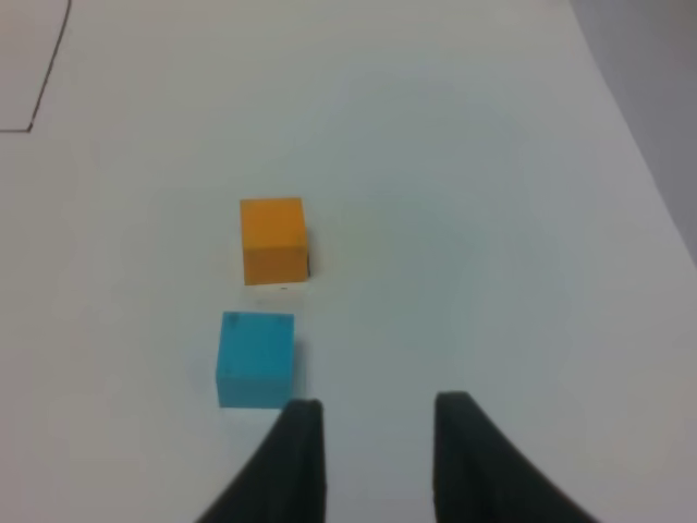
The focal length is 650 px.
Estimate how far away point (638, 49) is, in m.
0.567
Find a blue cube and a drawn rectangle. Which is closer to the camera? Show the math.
Blue cube: at (256, 357), depth ≈ 35.7 cm
Drawn rectangle: at (33, 108), depth ≈ 51.8 cm
Compare the depths: 35.7 < 51.8
Closer: blue cube
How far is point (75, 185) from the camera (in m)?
0.473
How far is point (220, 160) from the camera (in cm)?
50.0
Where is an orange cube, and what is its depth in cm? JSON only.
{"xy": [272, 238], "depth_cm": 40.5}
